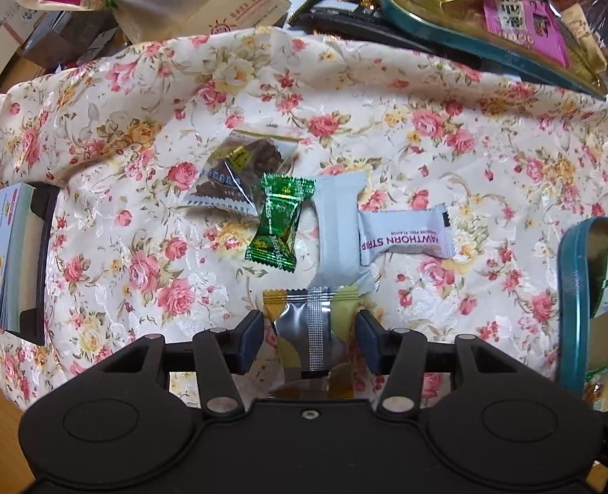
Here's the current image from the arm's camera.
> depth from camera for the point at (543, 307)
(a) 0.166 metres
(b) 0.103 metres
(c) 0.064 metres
(a) 0.166 metres
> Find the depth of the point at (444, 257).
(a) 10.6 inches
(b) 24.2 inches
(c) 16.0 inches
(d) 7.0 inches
(d) 7.0 inches
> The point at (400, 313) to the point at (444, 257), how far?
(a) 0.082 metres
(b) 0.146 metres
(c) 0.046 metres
(c) 0.046 metres
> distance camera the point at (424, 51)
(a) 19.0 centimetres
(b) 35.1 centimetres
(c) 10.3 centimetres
(a) 19.0 centimetres
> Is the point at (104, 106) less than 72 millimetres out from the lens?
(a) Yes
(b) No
(b) No
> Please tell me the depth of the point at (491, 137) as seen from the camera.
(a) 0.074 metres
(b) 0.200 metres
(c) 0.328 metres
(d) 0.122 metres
(b) 0.200 metres
